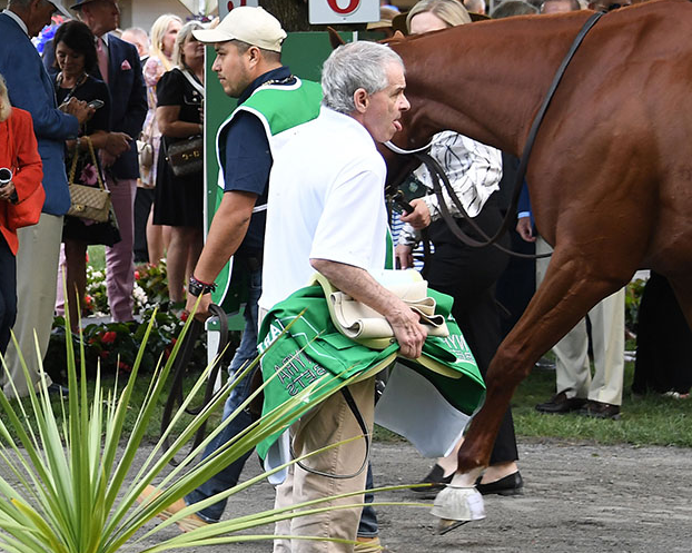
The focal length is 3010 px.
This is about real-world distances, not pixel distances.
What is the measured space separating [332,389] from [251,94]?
11.6 feet

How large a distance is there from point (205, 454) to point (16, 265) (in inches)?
163

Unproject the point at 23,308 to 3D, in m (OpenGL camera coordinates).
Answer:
(-1.86, -0.19, -17.37)

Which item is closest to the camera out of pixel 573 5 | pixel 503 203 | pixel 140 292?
pixel 503 203

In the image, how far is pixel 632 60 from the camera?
1215cm

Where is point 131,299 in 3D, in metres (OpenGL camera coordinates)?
(-1.67, -0.18, -23.43)

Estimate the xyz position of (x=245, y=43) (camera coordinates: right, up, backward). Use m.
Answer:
(-0.38, 0.88, -11.41)

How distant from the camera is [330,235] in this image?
348 inches

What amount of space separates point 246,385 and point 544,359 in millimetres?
9843

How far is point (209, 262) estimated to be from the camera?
11154 millimetres

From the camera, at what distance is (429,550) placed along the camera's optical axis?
11.8 meters

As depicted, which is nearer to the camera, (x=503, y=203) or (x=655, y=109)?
(x=655, y=109)

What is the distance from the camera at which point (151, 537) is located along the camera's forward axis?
12.1m

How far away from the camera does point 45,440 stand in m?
6.77

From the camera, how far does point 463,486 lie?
11944 mm

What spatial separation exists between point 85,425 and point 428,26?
8.01 m

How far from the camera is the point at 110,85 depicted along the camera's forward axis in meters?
20.8

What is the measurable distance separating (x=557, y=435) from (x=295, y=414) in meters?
8.68

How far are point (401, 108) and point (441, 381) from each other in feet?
2.82

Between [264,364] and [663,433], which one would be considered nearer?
[264,364]

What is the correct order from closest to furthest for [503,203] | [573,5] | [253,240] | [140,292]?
[253,240] → [503,203] → [573,5] → [140,292]

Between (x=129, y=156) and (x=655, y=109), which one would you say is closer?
(x=655, y=109)

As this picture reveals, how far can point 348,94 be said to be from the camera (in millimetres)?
9201
